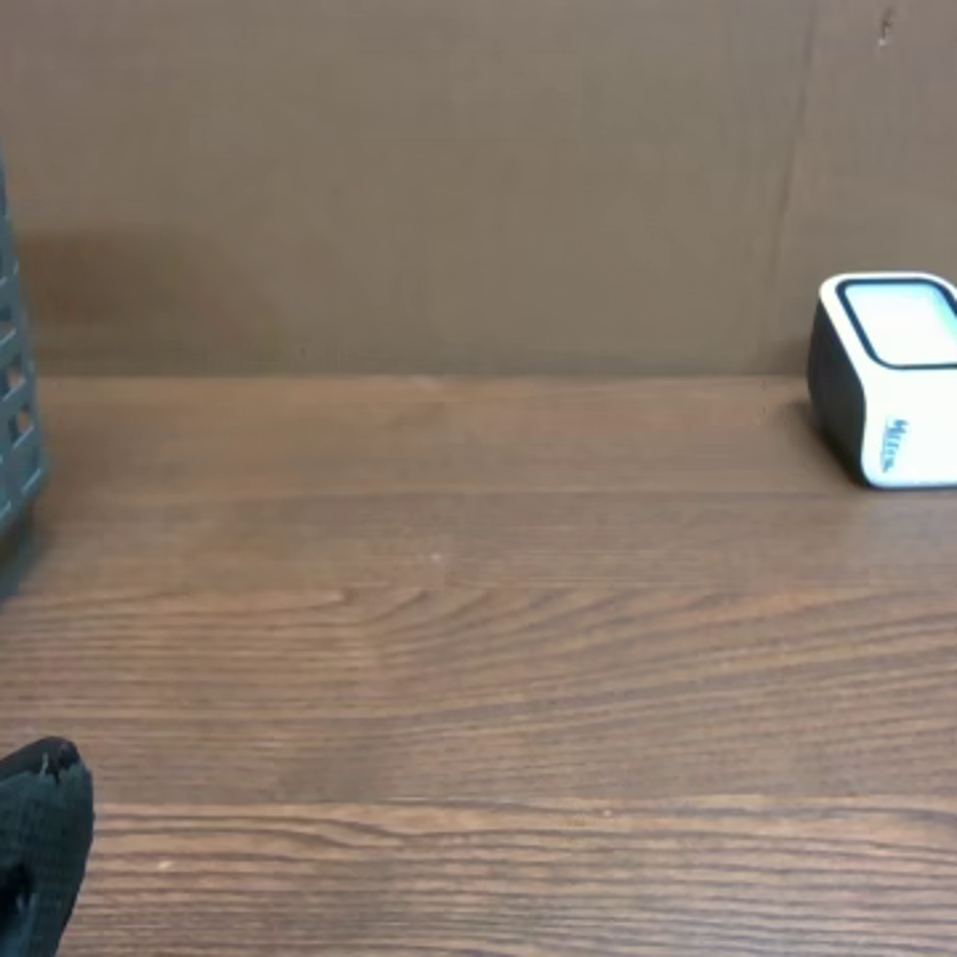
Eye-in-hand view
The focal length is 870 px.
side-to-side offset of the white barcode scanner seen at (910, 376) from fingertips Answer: Right by 20.0 cm.
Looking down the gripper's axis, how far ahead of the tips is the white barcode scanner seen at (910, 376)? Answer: Around 36.3 cm.
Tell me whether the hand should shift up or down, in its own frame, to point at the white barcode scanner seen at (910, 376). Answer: Down.
